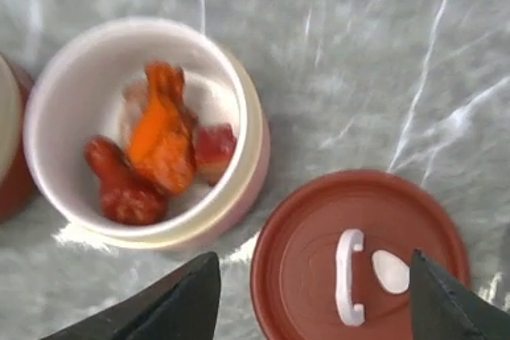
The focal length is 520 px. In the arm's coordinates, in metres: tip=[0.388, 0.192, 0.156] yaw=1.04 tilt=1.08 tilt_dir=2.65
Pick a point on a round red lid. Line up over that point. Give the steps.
Round red lid: pixel (297, 277)
Where the gripper would land: (337, 283)
Error right in the image ≈ -0.024 m
Error up in the image ≈ 0.005 m
Image right, in the arm's axes = (cos(yaw), sin(yaw)) = (cos(1.04), sin(1.04)) = (0.506, 0.862)
Image up, in the arm's axes = (-sin(yaw), cos(yaw)) = (-0.862, 0.506)
Move = error right × image right + error up × image up = -0.024 × (0.506, 0.862) + 0.005 × (-0.862, 0.506) = (-0.016, -0.018) m
New position = tip + move = (0.388, 0.192) + (-0.016, -0.018) = (0.372, 0.174) m
Length of the move = √((-0.016)² + (-0.018)²) = 0.024 m
Lined up to begin with (within 0.02 m)? 0.024 ≥ 0.02, so no
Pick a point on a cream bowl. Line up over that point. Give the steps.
Cream bowl: pixel (77, 95)
Where the gripper would land: (337, 283)
Error right in the image ≈ -0.137 m
Error up in the image ≈ 0.097 m
Image right, in the arm's axes = (cos(yaw), sin(yaw)) = (cos(1.04), sin(1.04)) = (0.506, 0.862)
Image up, in the arm's axes = (-sin(yaw), cos(yaw)) = (-0.862, 0.506)
Move = error right × image right + error up × image up = -0.137 × (0.506, 0.862) + 0.097 × (-0.862, 0.506) = (-0.153, -0.069) m
New position = tip + move = (0.388, 0.192) + (-0.153, -0.069) = (0.235, 0.123) m
Length of the move = √((-0.153)² + (-0.069)²) = 0.168 m
Lined up to begin with (within 0.02 m)? 0.168 ≥ 0.02, so no
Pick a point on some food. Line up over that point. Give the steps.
Food: pixel (130, 199)
Where the gripper would land: (337, 283)
Error right in the image ≈ -0.100 m
Error up in the image ≈ 0.040 m
Image right, in the arm's axes = (cos(yaw), sin(yaw)) = (cos(1.04), sin(1.04)) = (0.506, 0.862)
Image up, in the arm's axes = (-sin(yaw), cos(yaw)) = (-0.862, 0.506)
Move = error right × image right + error up × image up = -0.100 × (0.506, 0.862) + 0.040 × (-0.862, 0.506) = (-0.085, -0.066) m
New position = tip + move = (0.388, 0.192) + (-0.085, -0.066) = (0.303, 0.126) m
Length of the move = √((-0.085)² + (-0.066)²) = 0.108 m
Lined up to begin with (within 0.02 m)? 0.108 ≥ 0.02, so no
